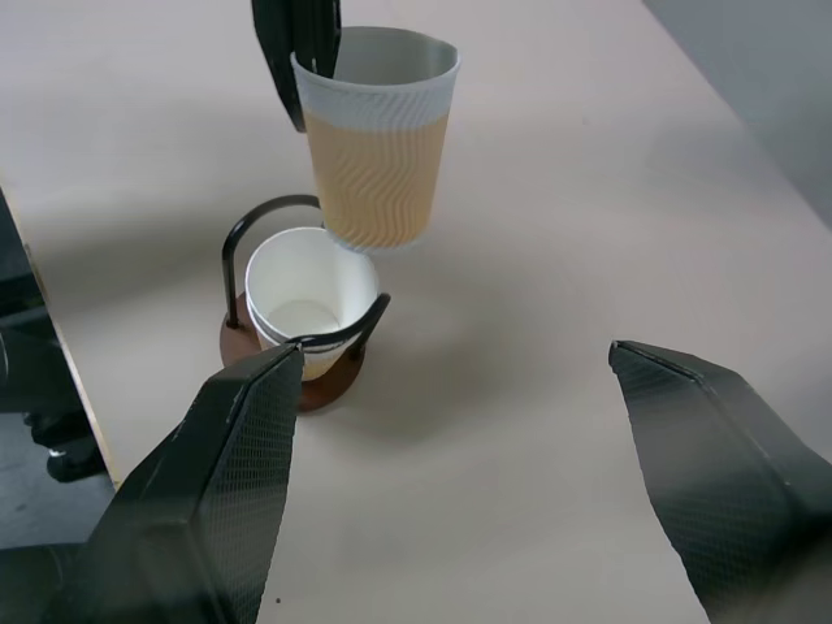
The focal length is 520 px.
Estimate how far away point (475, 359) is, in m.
0.403
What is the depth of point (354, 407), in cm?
36.2
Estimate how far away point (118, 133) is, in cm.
39.9
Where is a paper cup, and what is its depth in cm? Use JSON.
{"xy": [377, 120], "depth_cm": 19.6}
